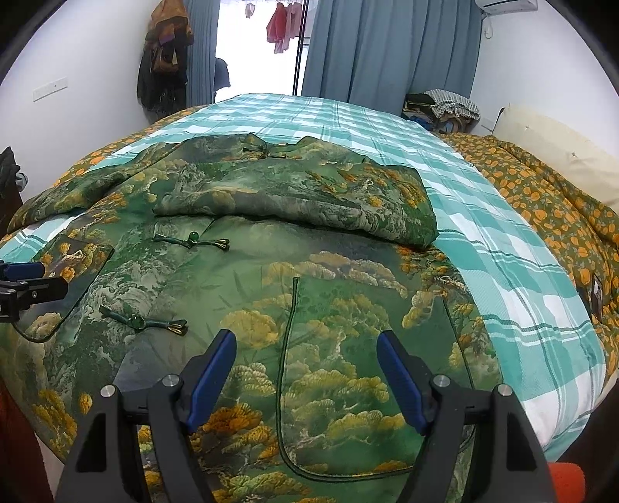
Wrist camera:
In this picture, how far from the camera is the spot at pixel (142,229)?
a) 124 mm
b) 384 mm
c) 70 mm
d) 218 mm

d) 218 mm

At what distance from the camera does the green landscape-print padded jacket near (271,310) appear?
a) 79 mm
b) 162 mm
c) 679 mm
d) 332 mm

b) 162 mm

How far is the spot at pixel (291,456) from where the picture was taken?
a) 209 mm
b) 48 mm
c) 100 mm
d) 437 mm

c) 100 mm

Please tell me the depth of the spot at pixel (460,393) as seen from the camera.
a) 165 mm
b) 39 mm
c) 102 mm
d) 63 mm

d) 63 mm

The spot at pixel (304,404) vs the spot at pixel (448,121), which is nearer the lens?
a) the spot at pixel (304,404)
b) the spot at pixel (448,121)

a) the spot at pixel (304,404)

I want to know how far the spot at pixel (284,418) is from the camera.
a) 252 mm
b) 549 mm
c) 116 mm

c) 116 mm

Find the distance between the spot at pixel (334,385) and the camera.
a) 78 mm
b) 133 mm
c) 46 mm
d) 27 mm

b) 133 mm

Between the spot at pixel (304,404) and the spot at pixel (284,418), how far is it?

14 mm

